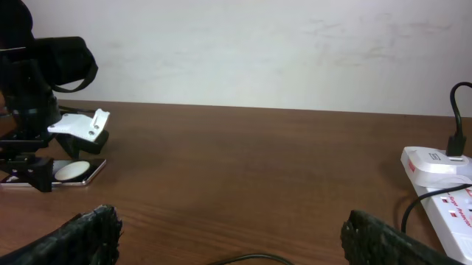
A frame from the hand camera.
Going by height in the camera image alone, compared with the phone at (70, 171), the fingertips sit lower.
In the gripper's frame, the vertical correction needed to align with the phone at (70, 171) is 17.0 centimetres down.
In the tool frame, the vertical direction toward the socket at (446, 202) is down.
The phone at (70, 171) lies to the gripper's left.
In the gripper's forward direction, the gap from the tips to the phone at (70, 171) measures 28.2 centimetres.
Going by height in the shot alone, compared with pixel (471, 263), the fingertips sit higher.
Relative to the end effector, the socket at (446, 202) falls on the right.
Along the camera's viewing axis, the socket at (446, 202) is 28.0 centimetres out.
